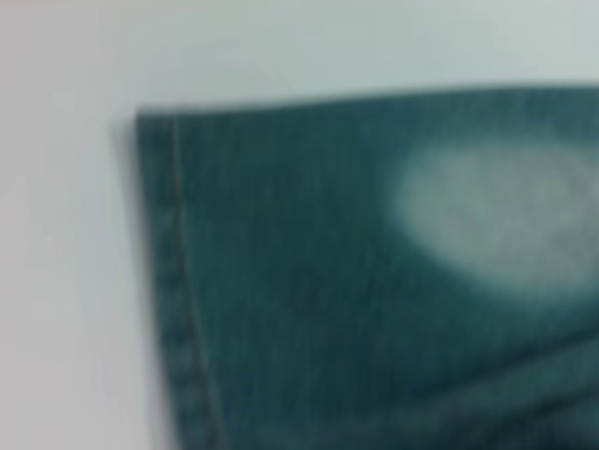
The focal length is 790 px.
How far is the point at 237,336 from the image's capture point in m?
0.315

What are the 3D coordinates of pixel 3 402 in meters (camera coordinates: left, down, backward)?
(0.102, 0.061, -0.275)

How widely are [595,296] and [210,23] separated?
237mm

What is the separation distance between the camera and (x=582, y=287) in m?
0.381

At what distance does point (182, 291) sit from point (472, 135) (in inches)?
7.33

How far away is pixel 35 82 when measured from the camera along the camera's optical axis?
1.185 ft

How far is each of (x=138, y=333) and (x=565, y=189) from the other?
240 mm

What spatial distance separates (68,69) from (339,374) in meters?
0.188

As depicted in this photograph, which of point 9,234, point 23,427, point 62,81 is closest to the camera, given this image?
point 23,427

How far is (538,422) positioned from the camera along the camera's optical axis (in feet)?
1.062

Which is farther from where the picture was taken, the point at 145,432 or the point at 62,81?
the point at 62,81

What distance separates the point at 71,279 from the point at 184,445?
3.11 inches

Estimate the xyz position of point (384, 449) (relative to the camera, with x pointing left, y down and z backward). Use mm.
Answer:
(-32, 86, -301)

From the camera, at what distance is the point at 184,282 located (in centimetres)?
32.3

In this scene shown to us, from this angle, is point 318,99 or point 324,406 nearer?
point 324,406

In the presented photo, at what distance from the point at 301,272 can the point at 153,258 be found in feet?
0.206

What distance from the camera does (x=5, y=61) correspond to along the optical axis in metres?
0.363

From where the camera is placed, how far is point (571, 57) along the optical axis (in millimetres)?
490

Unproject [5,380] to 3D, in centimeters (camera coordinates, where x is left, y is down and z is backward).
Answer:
(10.3, 5.5, -28.0)

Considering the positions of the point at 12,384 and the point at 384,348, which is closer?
the point at 12,384

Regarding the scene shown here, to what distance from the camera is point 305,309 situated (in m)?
0.330

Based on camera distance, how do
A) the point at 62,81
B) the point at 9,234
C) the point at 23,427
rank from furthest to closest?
the point at 62,81
the point at 9,234
the point at 23,427

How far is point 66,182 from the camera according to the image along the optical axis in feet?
1.098
